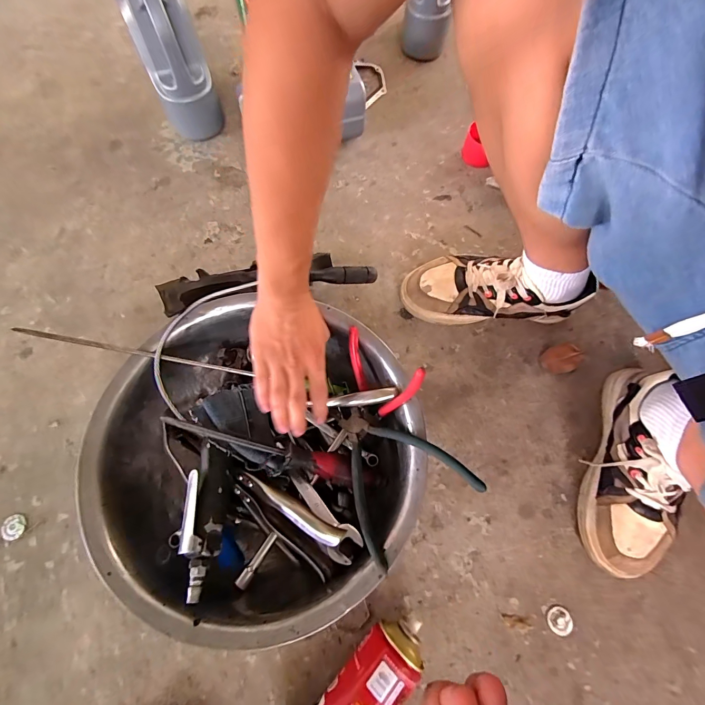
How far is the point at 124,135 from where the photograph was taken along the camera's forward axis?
0.634 meters

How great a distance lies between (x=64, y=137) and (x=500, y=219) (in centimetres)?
80.9

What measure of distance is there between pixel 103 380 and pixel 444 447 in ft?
1.640

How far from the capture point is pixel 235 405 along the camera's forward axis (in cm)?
40.6

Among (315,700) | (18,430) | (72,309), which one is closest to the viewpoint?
(315,700)

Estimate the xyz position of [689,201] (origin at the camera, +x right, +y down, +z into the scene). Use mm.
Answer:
(213, -95, 215)

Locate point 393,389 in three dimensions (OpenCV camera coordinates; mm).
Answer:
(47, 42, 395)

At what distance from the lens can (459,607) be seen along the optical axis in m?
0.423

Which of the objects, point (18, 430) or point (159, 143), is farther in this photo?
point (159, 143)

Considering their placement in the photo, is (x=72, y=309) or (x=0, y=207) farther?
(x=0, y=207)

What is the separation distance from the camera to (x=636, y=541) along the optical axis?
41.0cm

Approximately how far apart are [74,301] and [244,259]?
10.47 inches

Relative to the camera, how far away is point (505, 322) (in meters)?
0.544

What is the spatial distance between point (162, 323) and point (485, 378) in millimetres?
509

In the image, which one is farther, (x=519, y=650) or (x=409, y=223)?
(x=409, y=223)

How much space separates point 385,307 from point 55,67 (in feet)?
2.776

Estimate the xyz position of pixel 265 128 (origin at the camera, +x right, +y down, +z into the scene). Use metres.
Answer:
(-0.063, -0.162, 0.247)

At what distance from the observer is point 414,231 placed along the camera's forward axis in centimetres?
59.5

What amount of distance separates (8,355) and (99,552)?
0.364m

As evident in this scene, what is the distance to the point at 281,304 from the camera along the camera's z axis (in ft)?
1.200

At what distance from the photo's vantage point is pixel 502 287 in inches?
17.77

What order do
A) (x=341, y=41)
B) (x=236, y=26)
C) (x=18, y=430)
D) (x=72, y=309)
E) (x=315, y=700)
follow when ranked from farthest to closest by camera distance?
(x=236, y=26) → (x=72, y=309) → (x=18, y=430) → (x=315, y=700) → (x=341, y=41)

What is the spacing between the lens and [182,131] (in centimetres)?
64.6
